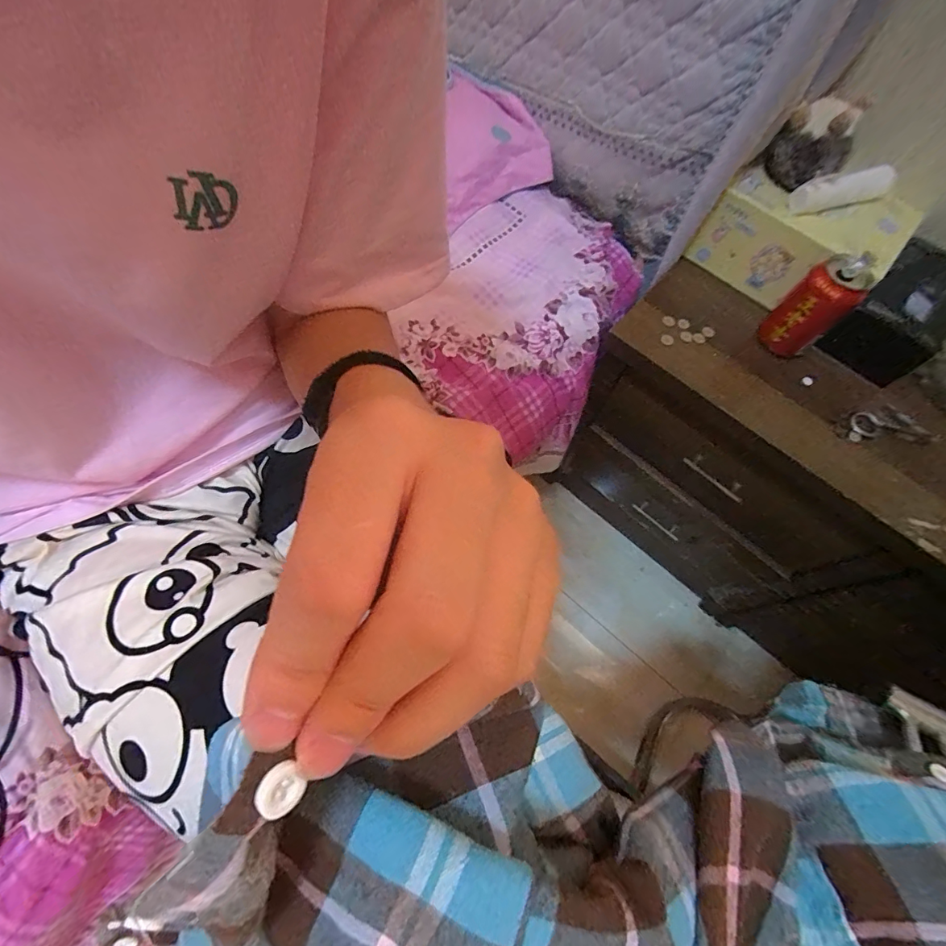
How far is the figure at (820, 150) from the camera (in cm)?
49.6
